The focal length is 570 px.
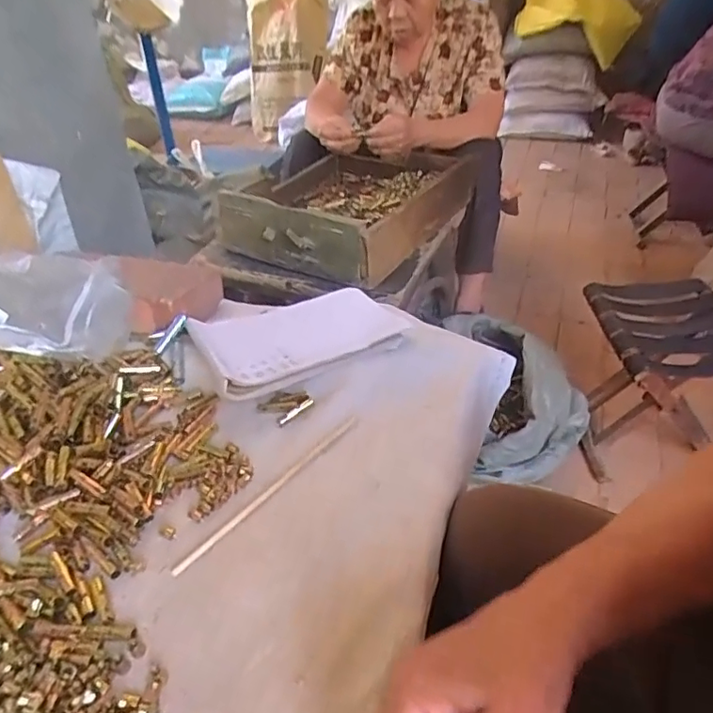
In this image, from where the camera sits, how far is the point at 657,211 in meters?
1.901

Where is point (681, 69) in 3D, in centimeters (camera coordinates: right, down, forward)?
(99.1, -87.6, 173.8)

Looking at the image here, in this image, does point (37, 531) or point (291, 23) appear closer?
point (37, 531)

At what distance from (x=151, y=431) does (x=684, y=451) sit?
111.8cm

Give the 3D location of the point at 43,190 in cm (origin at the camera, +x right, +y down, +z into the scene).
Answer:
(-38.6, -20.5, 70.4)

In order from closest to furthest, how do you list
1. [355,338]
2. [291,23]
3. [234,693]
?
[234,693] < [355,338] < [291,23]

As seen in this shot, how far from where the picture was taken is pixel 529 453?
1.160 m

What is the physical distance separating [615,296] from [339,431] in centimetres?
87.0

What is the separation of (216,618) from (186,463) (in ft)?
0.477

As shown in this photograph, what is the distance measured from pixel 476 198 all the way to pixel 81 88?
2.796 feet

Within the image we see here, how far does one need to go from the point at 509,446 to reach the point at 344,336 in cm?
59.7

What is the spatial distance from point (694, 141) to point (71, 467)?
181.7cm

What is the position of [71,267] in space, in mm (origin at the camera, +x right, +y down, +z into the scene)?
(-286, -89, 573)

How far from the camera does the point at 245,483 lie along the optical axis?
1.558 ft

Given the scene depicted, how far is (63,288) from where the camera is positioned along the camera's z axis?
0.561 m

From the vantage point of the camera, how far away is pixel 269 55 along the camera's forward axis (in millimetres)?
2433

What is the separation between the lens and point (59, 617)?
0.389 m

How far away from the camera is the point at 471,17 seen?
1.331 m

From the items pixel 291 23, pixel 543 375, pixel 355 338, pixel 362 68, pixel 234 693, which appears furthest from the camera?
pixel 291 23

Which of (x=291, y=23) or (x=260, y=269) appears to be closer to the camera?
(x=260, y=269)

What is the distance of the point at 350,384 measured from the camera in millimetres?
544

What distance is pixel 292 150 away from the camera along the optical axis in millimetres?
1475

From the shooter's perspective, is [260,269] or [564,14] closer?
[260,269]
